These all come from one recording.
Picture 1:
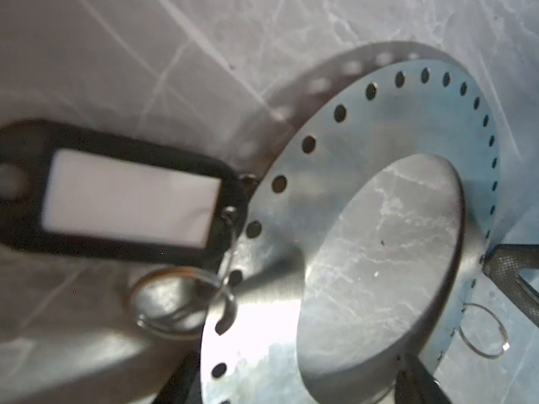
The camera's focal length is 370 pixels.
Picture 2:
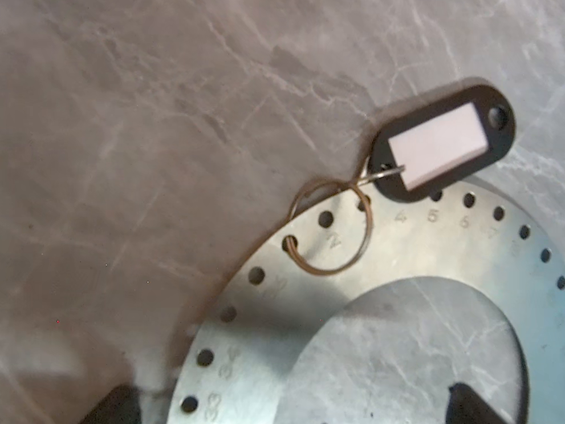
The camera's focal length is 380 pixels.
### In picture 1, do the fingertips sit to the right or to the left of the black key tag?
Right.

